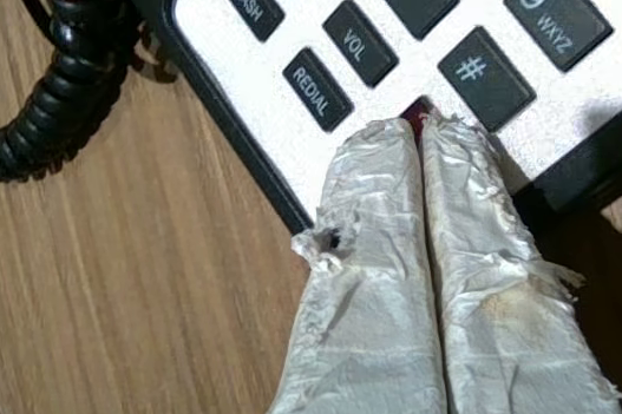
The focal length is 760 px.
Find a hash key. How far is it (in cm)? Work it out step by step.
Location: (475, 66)
Edge pixels: (458, 45), (514, 115)
Apparent size = sqrt((514 - 458)^2 + (115 - 45)^2) = 90 px
True size: about 1.5 cm
Distance = focal length * true size / apparent size = 760 * 1.5 / 90 = 12.7 cm
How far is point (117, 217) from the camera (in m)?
0.212
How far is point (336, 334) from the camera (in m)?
0.083
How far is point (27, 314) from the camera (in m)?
0.232
